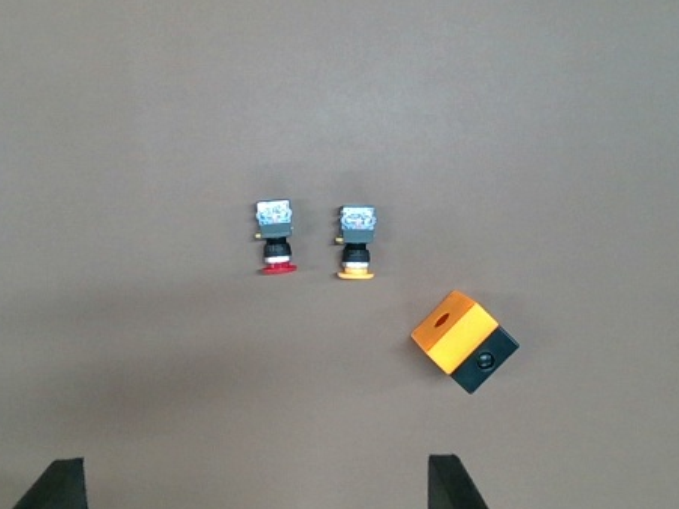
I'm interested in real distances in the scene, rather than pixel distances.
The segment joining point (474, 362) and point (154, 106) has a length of 42 centimetres.
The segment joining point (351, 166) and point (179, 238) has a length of 20 centimetres.
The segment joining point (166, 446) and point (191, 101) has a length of 38 centimetres.
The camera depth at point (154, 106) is 60 centimetres.
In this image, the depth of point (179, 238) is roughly 62 centimetres.
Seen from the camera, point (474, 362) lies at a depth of 59 centimetres.
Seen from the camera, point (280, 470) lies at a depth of 66 centimetres.
